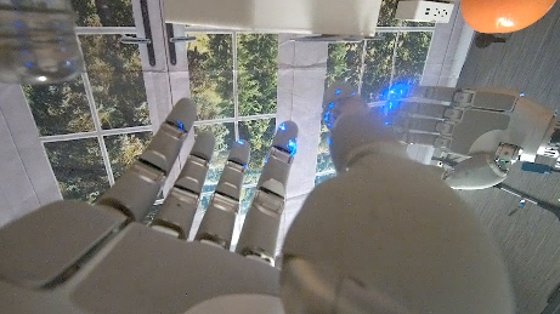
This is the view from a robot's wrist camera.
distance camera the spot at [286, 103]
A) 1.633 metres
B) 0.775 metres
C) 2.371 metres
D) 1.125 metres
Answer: B)
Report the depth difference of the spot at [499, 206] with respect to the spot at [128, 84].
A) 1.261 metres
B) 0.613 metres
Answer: A)
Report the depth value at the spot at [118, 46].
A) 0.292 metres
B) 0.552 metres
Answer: B)
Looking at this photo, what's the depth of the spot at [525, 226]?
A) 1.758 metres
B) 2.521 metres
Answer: A)
